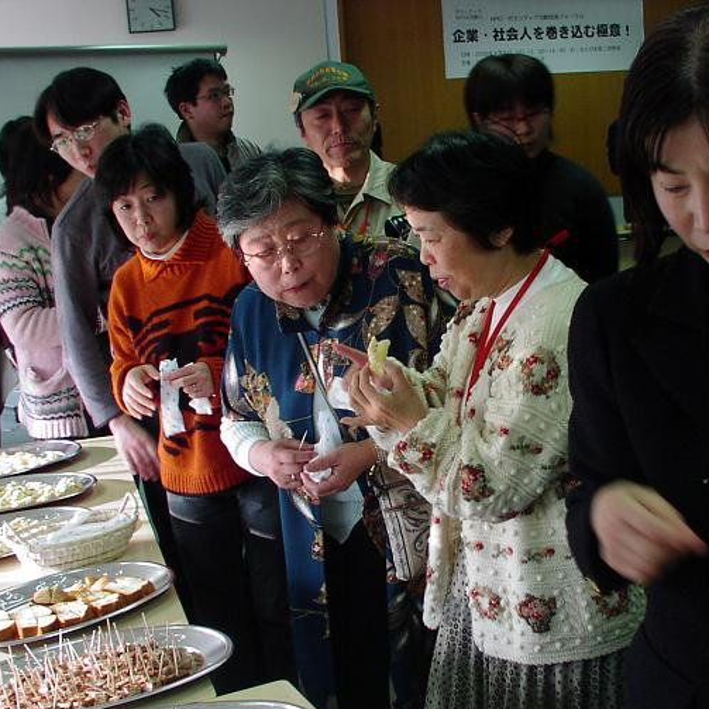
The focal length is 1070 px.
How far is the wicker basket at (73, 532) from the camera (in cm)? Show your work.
Opposite edges: (16, 556), (140, 519)
Physical size ≈ 26.5 cm
Size in pixels = √((140 − 16)² + (556 − 519)²) = 129 px
Distance from the camera = focal length × physical size / size in pixels = 1070 × 26.5 / 129 = 219.8 cm
